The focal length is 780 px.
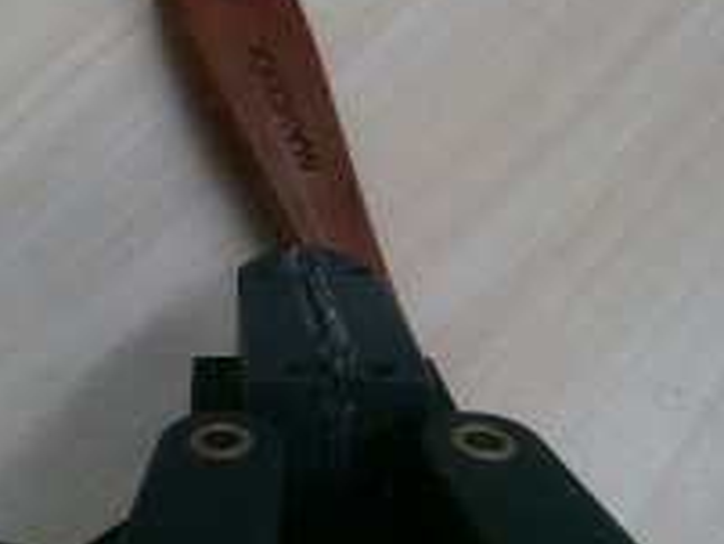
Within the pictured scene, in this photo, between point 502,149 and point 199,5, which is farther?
point 502,149

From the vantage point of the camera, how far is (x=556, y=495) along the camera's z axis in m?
0.067

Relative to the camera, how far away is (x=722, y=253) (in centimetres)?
14.7

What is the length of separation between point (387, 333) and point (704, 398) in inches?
2.87

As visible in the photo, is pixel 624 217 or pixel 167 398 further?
pixel 624 217

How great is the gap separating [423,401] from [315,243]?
0.098 feet

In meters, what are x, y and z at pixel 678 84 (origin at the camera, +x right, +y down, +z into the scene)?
(0.059, -0.036, 0.160)

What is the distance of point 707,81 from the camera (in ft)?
0.531

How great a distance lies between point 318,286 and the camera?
3.64 inches

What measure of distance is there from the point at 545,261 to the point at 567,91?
0.036 m

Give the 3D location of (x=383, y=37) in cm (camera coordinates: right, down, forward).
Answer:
(0.4, -4.4, 14.9)

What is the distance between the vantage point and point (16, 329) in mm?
112

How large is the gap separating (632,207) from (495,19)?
44mm

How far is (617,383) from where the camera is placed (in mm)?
132

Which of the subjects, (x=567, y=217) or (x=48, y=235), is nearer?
(x=48, y=235)

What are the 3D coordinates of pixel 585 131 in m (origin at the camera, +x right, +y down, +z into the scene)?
(0.040, -0.026, 0.151)

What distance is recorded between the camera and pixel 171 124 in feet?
0.432

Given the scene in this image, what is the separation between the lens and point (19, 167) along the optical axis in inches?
4.81

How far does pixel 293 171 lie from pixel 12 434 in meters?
0.055

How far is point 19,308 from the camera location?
114mm
